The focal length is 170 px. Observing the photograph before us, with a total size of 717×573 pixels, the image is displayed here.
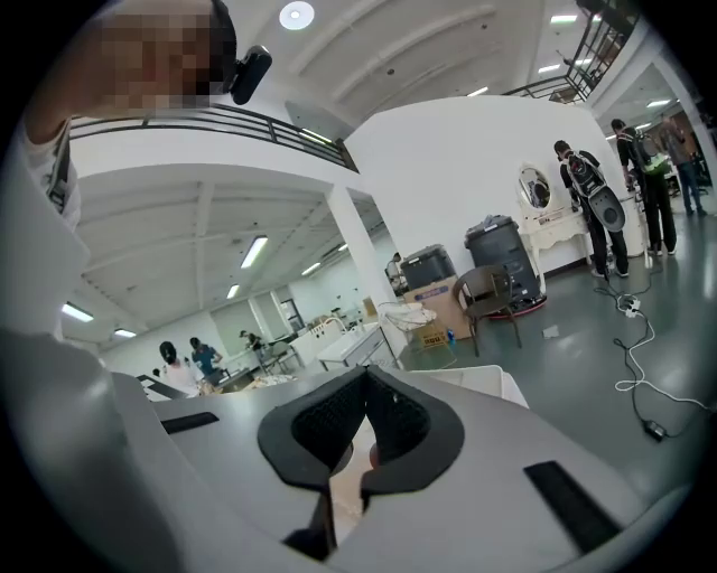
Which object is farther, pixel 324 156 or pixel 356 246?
pixel 324 156

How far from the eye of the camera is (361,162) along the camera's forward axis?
253.3cm

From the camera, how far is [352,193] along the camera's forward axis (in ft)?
7.579

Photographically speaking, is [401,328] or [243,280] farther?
[243,280]

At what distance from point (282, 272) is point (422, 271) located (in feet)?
14.309

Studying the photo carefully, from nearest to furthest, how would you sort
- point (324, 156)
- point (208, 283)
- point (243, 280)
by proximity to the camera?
point (324, 156), point (208, 283), point (243, 280)

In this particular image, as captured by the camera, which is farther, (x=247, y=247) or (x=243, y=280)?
(x=243, y=280)

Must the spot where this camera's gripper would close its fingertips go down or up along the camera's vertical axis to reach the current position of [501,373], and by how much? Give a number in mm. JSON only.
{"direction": "down", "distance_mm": 162}

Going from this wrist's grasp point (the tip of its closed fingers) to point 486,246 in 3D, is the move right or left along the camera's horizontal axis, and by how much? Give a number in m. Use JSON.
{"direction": "right", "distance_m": 1.214}

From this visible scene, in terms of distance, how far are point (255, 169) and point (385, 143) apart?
82.98 inches

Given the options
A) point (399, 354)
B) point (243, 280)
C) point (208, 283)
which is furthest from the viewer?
point (243, 280)

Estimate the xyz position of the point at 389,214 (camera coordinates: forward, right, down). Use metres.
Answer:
(2.548, 0.416, -1.127)

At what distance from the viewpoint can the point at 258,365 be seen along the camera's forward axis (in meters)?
4.557

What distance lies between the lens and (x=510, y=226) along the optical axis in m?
1.250

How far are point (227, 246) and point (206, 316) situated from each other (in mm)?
3253

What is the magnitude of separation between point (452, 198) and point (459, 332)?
68.72 inches

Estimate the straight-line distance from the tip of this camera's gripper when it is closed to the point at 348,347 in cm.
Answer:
156.4

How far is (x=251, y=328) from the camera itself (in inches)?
189.84

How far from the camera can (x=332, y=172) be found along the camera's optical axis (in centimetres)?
196.2

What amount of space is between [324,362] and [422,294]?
4.031ft

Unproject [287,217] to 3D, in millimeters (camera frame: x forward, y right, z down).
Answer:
(2576, -1259, -1131)

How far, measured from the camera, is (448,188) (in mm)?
1991

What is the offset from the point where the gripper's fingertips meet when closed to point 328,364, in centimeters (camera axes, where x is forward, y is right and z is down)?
(149.1, -33.7, 74.2)

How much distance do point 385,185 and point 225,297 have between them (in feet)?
16.759

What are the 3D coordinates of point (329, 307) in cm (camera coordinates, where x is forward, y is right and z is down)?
(607.5, -120.4, 79.7)

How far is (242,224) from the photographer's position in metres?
2.071

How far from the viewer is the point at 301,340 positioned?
379.9 cm
